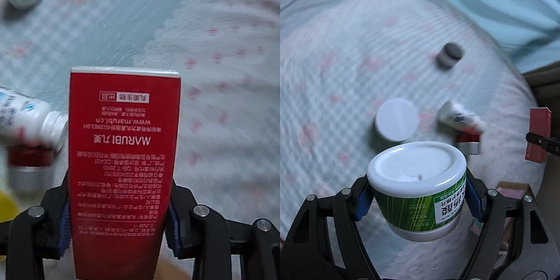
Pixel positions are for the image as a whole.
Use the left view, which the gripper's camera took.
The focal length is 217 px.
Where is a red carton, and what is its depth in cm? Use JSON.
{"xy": [123, 156], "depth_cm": 8.0}
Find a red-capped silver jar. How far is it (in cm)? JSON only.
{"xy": [30, 165], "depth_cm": 20.4}
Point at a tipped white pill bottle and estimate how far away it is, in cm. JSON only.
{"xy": [14, 116], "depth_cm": 20.6}
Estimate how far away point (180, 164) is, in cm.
23.7
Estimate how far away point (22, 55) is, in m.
0.25
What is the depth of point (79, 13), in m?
0.25
